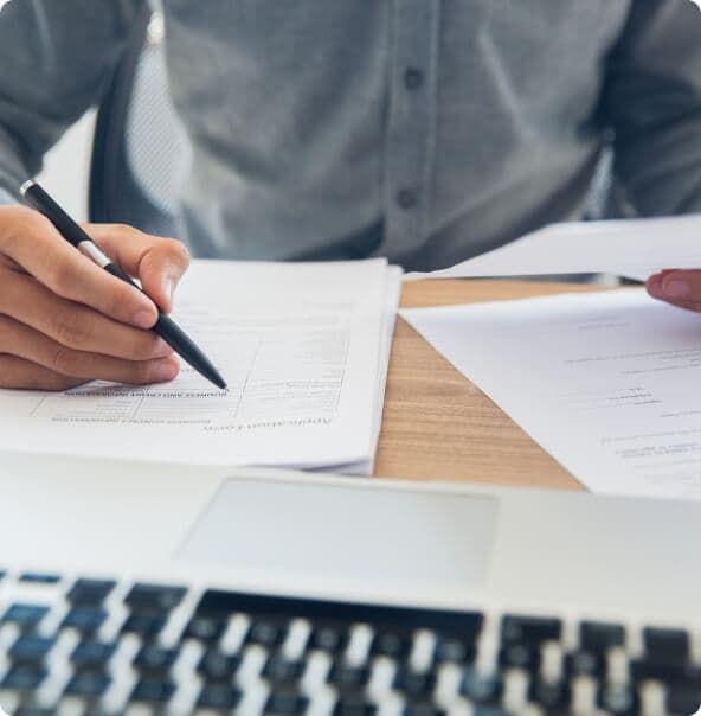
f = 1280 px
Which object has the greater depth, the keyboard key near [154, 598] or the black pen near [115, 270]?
black pen

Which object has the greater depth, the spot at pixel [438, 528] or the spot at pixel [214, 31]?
spot at pixel [214, 31]

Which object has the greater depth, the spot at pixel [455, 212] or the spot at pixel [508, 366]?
spot at pixel [455, 212]

